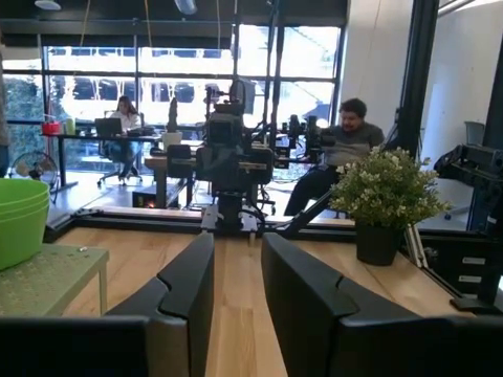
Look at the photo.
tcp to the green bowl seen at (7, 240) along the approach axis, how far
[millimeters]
154 millimeters
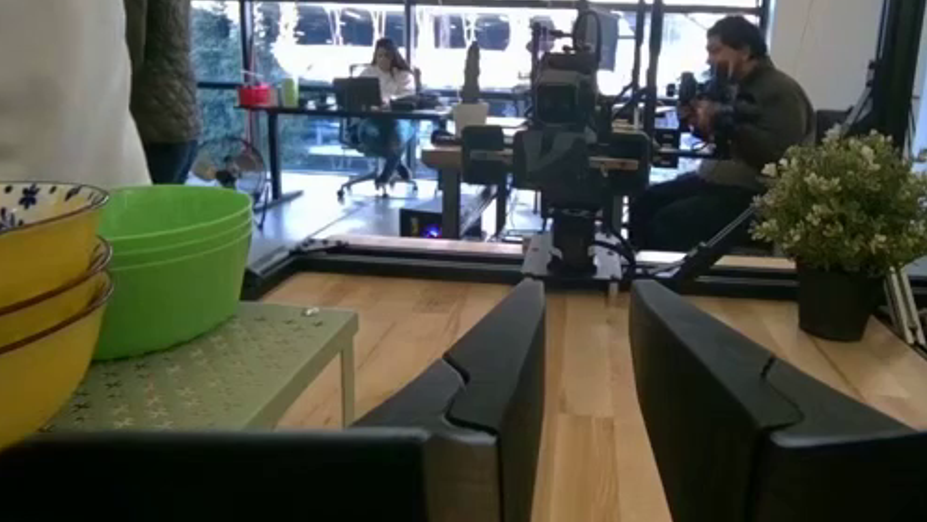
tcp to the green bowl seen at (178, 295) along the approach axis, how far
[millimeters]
154 millimeters
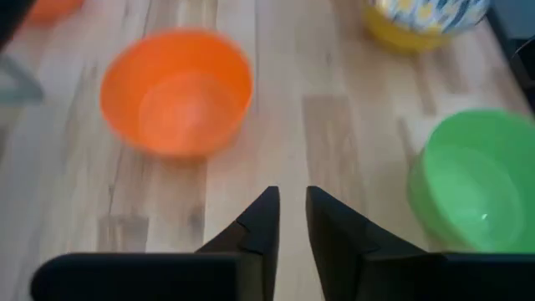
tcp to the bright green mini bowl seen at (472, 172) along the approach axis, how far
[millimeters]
121 millimeters
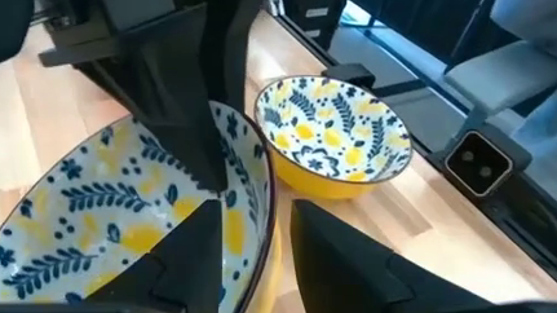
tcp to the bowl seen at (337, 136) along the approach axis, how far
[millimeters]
248 millimeters
